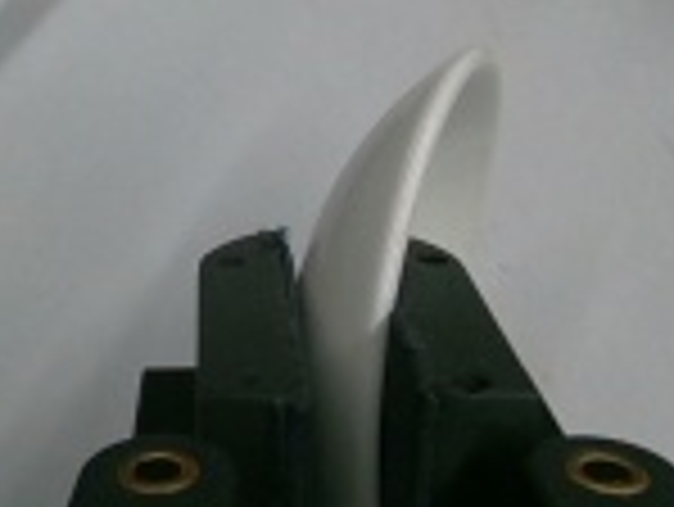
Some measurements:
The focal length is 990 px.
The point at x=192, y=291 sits 167 millimetres from the camera.
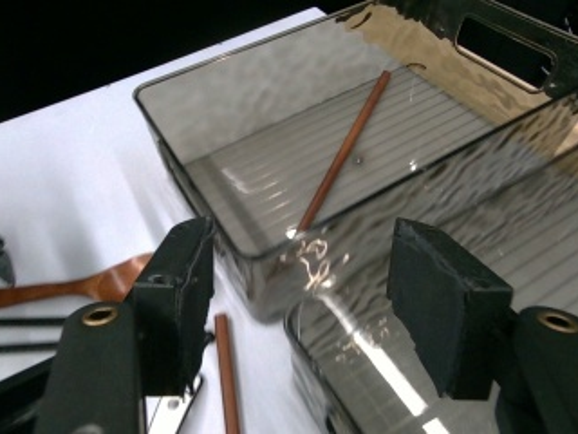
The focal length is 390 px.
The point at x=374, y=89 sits 349 millimetres from the camera.
